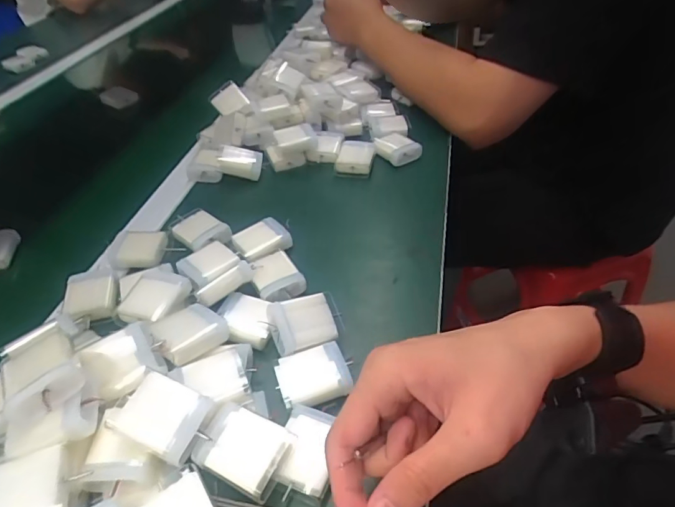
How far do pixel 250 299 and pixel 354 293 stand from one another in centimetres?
9.1

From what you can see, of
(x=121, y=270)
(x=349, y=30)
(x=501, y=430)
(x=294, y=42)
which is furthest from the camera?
(x=294, y=42)

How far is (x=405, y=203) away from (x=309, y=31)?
0.613 meters

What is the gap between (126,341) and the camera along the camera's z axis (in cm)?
31.1

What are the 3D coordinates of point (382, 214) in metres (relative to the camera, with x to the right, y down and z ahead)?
(0.049, -0.042, 0.499)

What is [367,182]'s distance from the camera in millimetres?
550

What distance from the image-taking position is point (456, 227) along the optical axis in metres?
0.775

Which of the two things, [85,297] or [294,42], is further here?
[294,42]

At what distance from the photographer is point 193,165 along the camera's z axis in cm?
55.1

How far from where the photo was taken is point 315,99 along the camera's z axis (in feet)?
1.929

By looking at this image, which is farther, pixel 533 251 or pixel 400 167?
pixel 533 251

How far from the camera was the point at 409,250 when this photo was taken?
1.480 feet

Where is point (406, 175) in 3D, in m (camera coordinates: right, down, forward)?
(0.082, -0.094, 0.554)

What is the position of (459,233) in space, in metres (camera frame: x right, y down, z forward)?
(0.206, -0.033, 0.783)

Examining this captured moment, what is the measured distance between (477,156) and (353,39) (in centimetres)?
27.7

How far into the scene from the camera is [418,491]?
210 mm

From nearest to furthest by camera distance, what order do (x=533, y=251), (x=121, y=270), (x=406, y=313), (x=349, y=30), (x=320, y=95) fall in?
(x=406, y=313) < (x=121, y=270) < (x=320, y=95) < (x=349, y=30) < (x=533, y=251)

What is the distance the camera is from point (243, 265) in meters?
0.393

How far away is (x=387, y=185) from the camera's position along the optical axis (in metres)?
0.546

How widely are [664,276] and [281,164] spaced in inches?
60.22

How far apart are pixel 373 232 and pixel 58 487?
32.8cm

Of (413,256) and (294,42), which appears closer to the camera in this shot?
(413,256)

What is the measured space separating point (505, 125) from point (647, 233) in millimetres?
412
